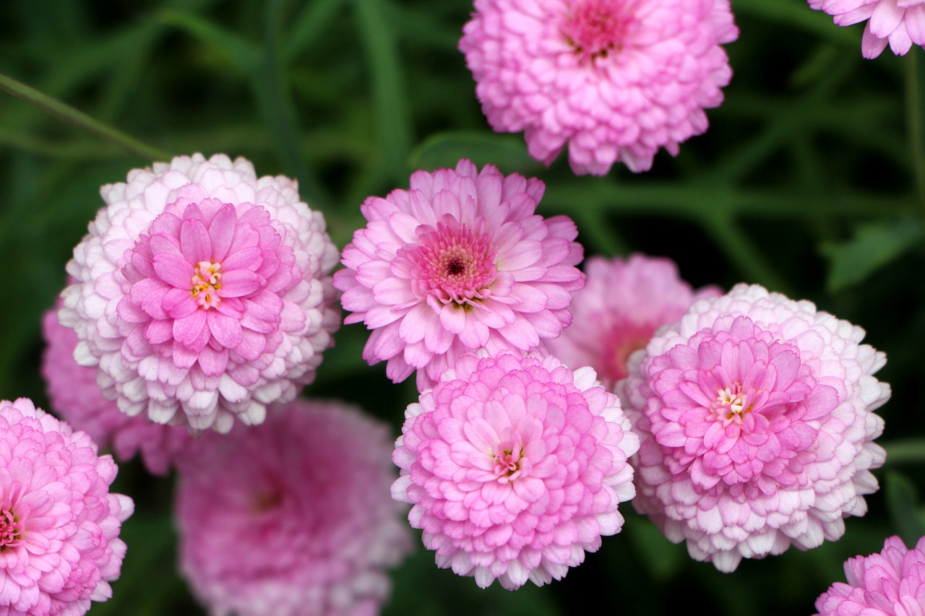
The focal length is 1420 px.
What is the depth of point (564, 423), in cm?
19.2
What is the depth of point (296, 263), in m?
0.20
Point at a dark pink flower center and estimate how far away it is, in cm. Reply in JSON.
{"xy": [454, 263], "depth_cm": 20.3}
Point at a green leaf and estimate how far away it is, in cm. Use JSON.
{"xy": [474, 151], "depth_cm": 23.7}
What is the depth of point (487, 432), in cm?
19.3
